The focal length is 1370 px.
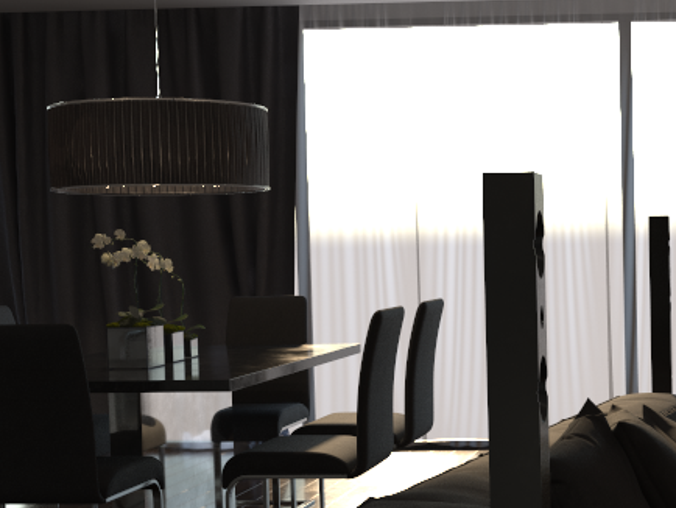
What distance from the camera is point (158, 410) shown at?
5.14 meters

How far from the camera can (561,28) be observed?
778 centimetres

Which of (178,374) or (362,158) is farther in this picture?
(362,158)

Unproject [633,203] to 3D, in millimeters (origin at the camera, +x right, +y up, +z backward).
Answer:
(1677, 295, -7705)

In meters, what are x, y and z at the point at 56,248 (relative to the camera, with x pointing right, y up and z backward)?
(-1.54, 0.02, -8.05)

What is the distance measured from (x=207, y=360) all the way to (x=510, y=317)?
3.60 meters

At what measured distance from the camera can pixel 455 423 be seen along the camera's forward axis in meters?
7.93

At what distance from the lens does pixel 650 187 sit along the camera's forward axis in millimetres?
7740

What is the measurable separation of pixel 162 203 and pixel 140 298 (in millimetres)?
558

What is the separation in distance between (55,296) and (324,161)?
168 centimetres

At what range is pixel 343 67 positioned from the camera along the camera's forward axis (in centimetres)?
805

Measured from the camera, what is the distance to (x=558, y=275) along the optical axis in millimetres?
7816

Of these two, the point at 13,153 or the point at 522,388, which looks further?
the point at 13,153

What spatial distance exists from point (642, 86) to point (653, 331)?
126 inches

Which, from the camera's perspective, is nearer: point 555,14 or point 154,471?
point 154,471

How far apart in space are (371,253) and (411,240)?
25 centimetres

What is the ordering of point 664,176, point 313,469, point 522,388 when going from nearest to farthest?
point 522,388, point 313,469, point 664,176

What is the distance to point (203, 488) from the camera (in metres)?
5.53

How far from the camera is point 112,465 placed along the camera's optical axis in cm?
461

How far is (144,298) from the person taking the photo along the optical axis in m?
8.09

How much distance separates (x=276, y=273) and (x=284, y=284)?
8 centimetres

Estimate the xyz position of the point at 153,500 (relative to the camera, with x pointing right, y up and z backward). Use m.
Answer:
(-0.62, -0.85, -4.85)

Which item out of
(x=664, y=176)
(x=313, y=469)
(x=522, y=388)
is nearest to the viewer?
(x=522, y=388)
